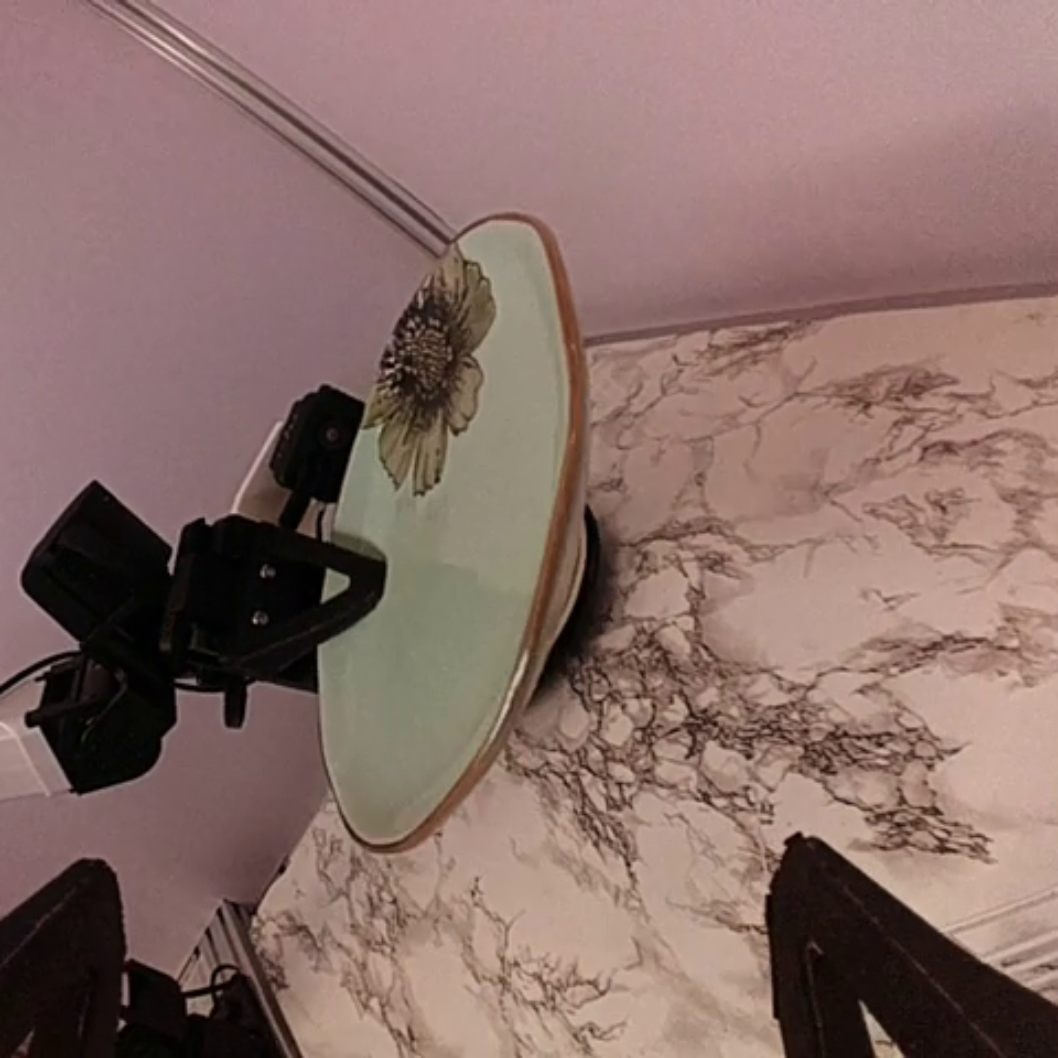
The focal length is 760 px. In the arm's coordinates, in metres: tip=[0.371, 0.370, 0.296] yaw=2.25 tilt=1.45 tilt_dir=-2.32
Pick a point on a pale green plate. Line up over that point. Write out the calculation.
Pale green plate: pixel (463, 486)
Where the gripper would land: (963, 1026)
Error right in the image: about -0.013 m
Error up in the image: about 0.139 m
Image right, in the arm's axes = (cos(yaw), sin(yaw)) = (cos(2.25), sin(2.25)) = (-0.628, 0.778)
Image up, in the arm's axes = (-sin(yaw), cos(yaw)) = (-0.778, -0.628)
Move = error right * image right + error up * image up = -0.013 * (-0.628, 0.778) + 0.139 * (-0.778, -0.628) = (-0.100, -0.097) m
New position = tip + move = (0.371, 0.370) + (-0.100, -0.097) = (0.271, 0.273) m
Distance to move = sqrt((-0.100)^2 + (-0.097)^2) = 0.139 m
Lined up before the move (within 0.02 m)? 0.139 >= 0.02, so no
